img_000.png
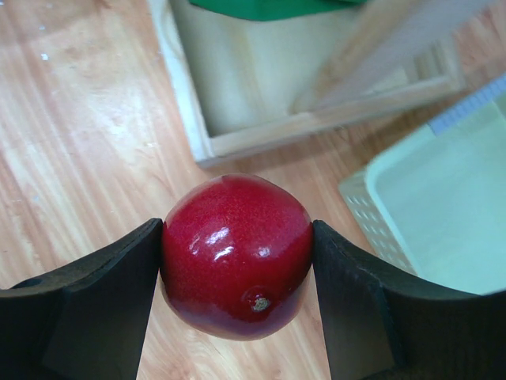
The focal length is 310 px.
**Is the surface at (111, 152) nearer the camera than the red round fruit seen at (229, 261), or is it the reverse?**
The red round fruit seen at (229, 261) is nearer the lens.

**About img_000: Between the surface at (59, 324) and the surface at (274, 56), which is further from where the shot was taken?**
That would be the surface at (274, 56).

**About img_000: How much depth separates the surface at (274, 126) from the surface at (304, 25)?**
It's 5.3 cm farther away.

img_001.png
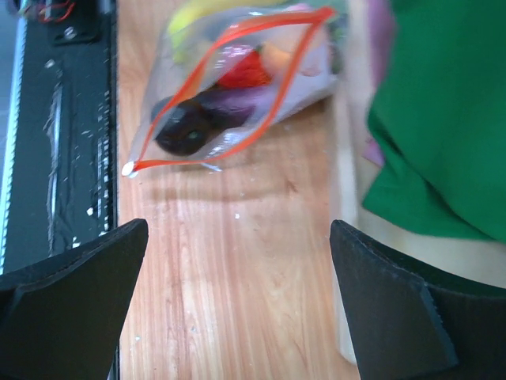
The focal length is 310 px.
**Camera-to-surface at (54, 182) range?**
Around 36.7 cm.

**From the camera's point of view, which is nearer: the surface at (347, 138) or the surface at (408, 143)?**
The surface at (408, 143) is nearer.

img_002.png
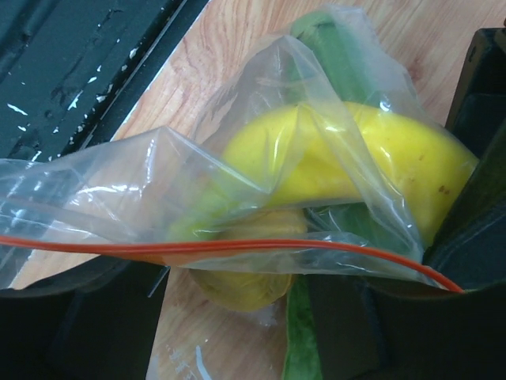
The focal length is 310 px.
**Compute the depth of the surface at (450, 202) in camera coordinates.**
The camera is 9.7 cm from the surface at (450, 202).

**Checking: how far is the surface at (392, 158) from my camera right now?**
Maybe 9.5 cm.

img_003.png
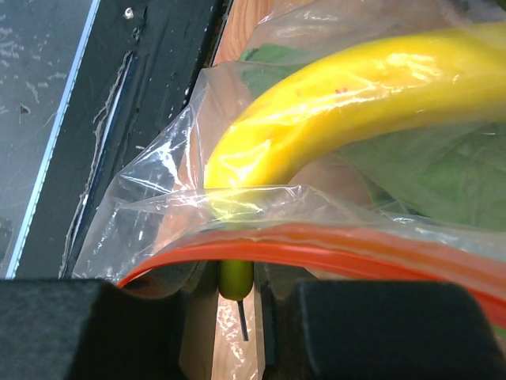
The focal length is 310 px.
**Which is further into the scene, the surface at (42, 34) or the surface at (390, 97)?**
That would be the surface at (42, 34).

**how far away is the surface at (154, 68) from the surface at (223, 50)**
I'd say 6.2 cm.

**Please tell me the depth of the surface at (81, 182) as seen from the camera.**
It's 26.5 cm away.

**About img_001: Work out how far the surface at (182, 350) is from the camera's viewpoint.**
Looks like 31.2 cm.

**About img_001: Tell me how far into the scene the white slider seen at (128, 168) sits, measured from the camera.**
Estimated at 30.8 cm.

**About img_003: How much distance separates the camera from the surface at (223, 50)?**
Its depth is about 23.8 cm.

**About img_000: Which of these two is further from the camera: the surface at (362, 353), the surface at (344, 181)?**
The surface at (344, 181) sits farther back.

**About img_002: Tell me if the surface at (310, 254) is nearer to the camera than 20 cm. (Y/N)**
Y

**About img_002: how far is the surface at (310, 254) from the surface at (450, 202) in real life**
They're about 4.7 cm apart.

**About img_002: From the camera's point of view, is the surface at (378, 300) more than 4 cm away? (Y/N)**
Y

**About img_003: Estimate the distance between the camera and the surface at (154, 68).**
Maybe 25.5 cm.

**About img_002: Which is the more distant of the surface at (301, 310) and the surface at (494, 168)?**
The surface at (301, 310) is farther.

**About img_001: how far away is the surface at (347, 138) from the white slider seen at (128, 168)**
~22.5 cm

